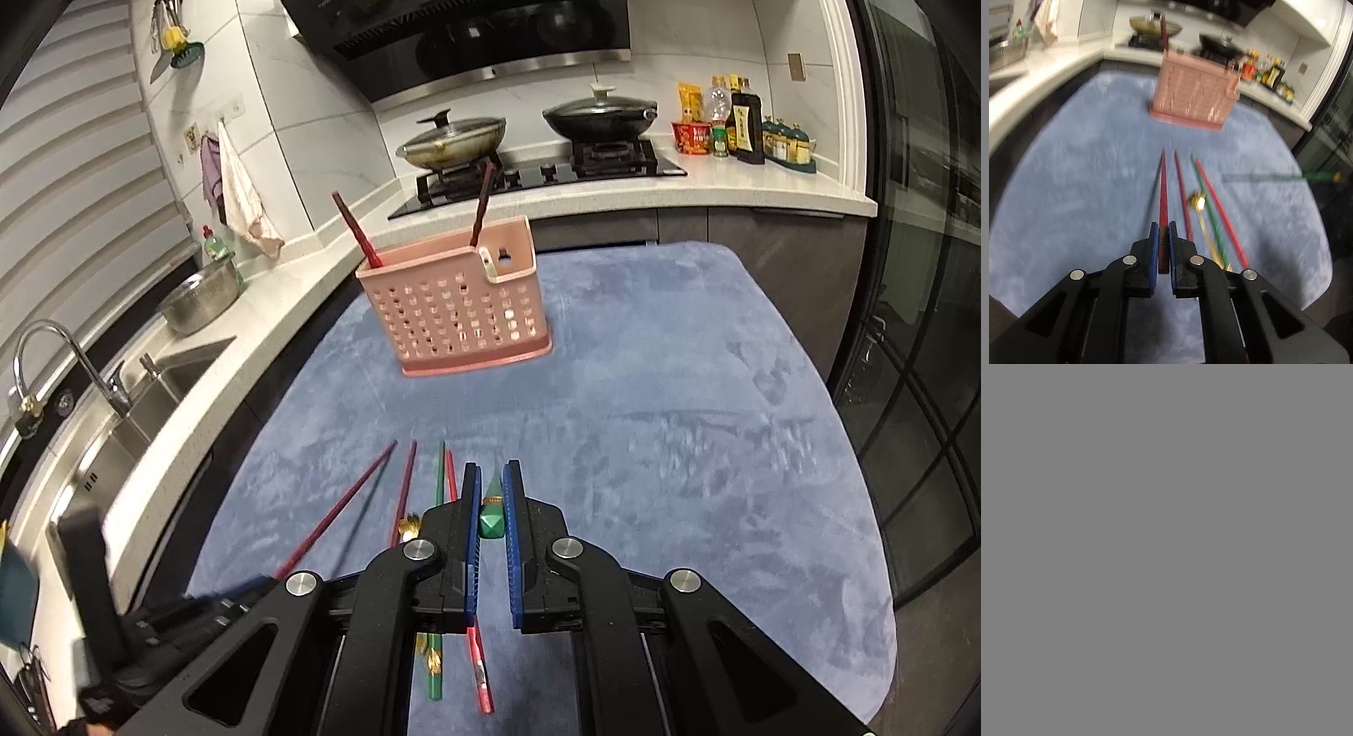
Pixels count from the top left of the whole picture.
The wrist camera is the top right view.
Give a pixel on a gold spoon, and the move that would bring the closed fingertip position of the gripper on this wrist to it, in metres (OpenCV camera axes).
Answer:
(1197, 202), offset (0.045, -0.005, 0.113)

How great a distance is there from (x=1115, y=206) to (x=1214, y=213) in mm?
145

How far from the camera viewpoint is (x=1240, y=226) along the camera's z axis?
25.3cm

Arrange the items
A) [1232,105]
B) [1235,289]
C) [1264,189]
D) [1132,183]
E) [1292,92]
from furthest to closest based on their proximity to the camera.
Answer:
[1292,92] > [1232,105] > [1264,189] > [1132,183] > [1235,289]

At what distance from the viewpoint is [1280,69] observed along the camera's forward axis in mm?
820

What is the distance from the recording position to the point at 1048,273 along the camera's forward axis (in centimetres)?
13.9

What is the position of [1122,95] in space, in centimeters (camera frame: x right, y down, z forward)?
(-12.5, -22.9, 39.9)

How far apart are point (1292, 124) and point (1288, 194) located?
0.836m

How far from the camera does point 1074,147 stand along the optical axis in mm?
254

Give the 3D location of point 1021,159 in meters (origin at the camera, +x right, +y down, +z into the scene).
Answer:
(-0.330, -0.051, 0.271)

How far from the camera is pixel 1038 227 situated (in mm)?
165

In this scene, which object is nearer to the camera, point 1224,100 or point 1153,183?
point 1153,183

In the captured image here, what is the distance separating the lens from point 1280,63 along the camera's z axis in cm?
81.2

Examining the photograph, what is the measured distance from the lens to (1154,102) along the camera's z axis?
0.344m

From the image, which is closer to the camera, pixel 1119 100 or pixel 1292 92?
pixel 1119 100

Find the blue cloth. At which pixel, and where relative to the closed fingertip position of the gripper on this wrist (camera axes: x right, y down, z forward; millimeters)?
(1064, 196), offset (-138, -15, 70)

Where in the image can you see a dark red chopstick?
(1163, 193)

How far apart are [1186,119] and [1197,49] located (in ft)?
3.476

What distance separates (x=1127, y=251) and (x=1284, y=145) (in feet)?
1.997

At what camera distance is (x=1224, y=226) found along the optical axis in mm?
244
